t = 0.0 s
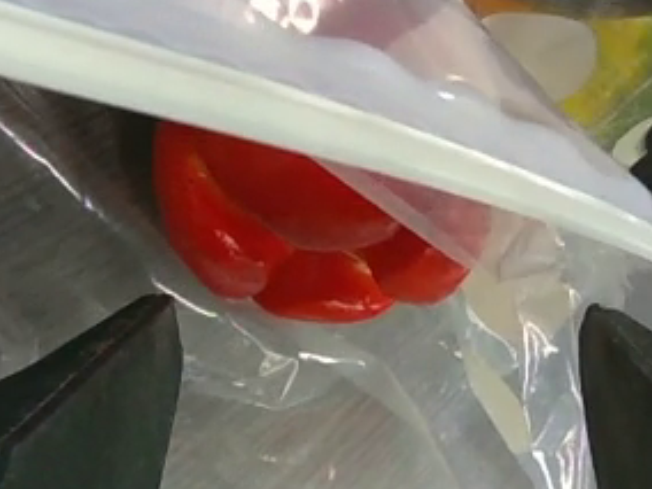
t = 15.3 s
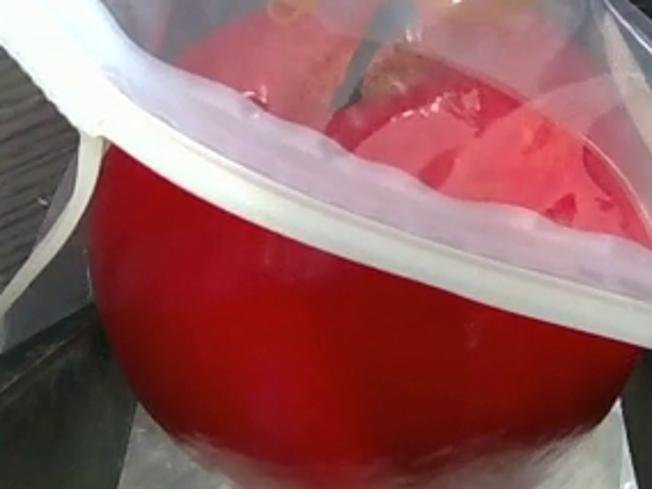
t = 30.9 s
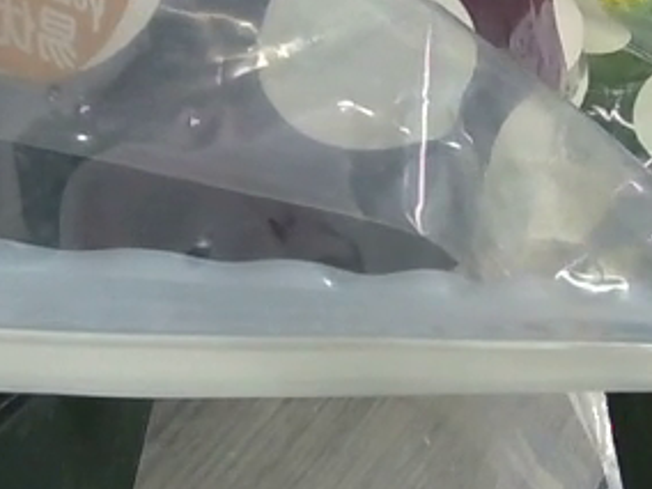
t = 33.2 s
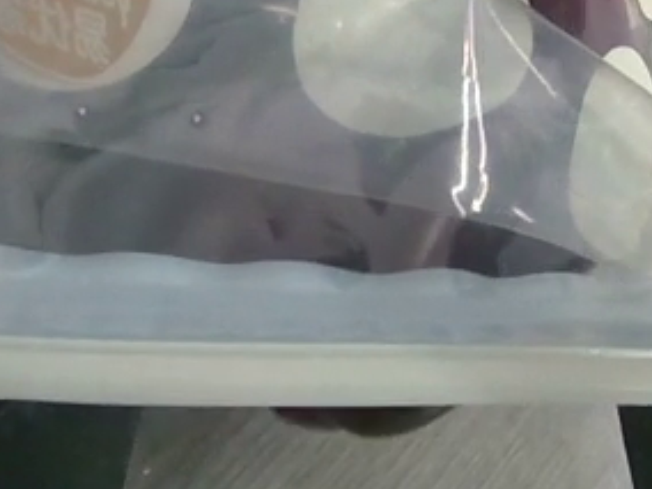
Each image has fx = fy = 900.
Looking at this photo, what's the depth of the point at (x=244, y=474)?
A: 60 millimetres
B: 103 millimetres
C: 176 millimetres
C
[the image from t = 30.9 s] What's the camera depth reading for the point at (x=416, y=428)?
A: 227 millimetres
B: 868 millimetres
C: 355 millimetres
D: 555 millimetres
A
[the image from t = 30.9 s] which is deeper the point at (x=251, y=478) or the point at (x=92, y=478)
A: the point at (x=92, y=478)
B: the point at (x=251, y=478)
B
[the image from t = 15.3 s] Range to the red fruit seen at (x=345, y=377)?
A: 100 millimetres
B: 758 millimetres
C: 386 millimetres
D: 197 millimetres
A
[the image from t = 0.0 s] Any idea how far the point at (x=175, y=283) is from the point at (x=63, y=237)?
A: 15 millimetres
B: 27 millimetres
B
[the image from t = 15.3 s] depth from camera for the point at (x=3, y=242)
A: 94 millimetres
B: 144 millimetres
B
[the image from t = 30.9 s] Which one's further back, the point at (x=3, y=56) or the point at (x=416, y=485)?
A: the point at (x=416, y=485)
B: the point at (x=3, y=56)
A
